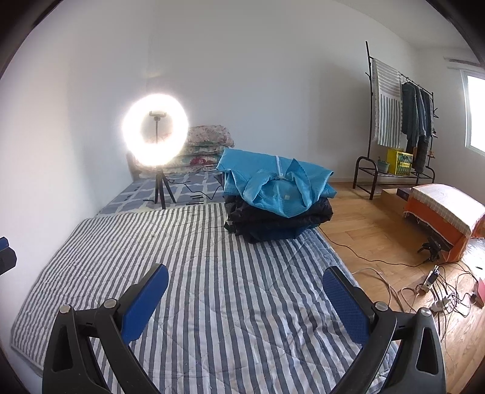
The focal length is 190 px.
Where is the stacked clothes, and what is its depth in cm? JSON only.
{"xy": [279, 221], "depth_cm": 49.1}
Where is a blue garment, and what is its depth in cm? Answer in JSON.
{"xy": [275, 185], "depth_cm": 49.6}
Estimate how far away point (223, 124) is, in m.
1.618
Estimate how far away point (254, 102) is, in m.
1.549
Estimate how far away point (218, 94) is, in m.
1.477
